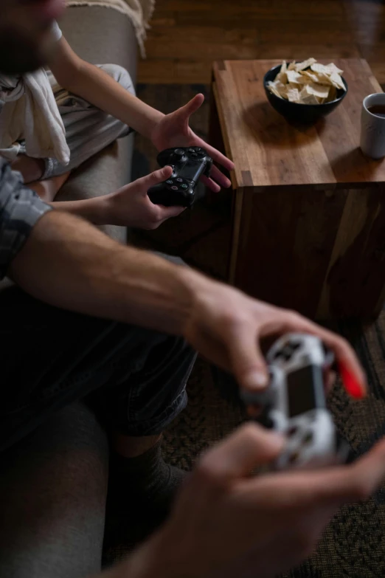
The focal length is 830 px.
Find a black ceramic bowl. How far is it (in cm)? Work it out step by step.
Location: (300, 108)
Edges: (266, 94), (331, 111)
Size in pixels = sqrt((331 - 266)**2 + (111 - 94)**2) = 67 px
True size ~ 12.3 cm
Depth = focal length * true size / size in pixels = 830 * 12.3 / 67 = 152.4 cm
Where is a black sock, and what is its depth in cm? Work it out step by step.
Location: (144, 481)
Edges: (110, 472), (177, 489)
Size in pixels = sqrt((177 - 110)**2 + (489 - 472)**2) = 69 px
True size ~ 11.2 cm
Depth = focal length * true size / size in pixels = 830 * 11.2 / 69 = 134.7 cm
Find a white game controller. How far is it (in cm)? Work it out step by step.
Location: (300, 403)
Edges: (290, 334), (310, 466)
Size in pixels = sqrt((310 - 290)**2 + (466 - 334)**2) = 134 px
True size ~ 15.0 cm
Depth = focal length * true size / size in pixels = 830 * 15.0 / 134 = 92.9 cm
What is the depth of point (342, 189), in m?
1.444
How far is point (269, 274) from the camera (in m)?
1.586
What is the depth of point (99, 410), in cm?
126.0
